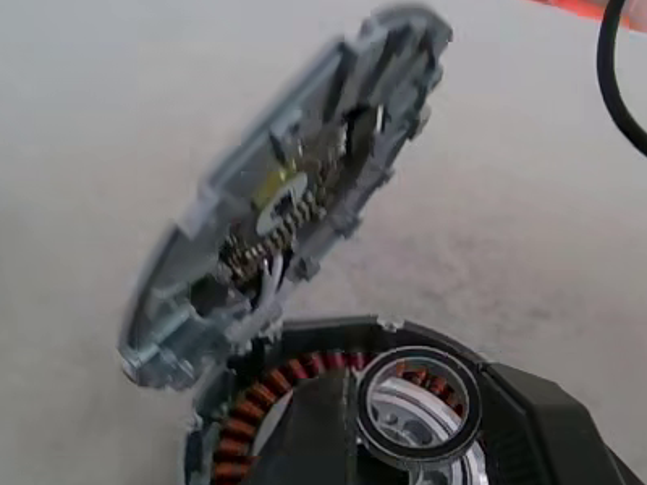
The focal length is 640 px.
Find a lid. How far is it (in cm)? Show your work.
Pixel: (288, 193)
Endpoints: (131, 379), (436, 16)
Span in pixels = sqrt((436 - 131)**2 + (379 - 16)**2) = 474 px
Real span ~ 9.3 cm
Depth = focal length * real span / span in pixels = 640 * 9.3 / 474 = 12.6 cm
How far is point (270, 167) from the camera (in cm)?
11.5
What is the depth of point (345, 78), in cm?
11.7
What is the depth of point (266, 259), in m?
0.14
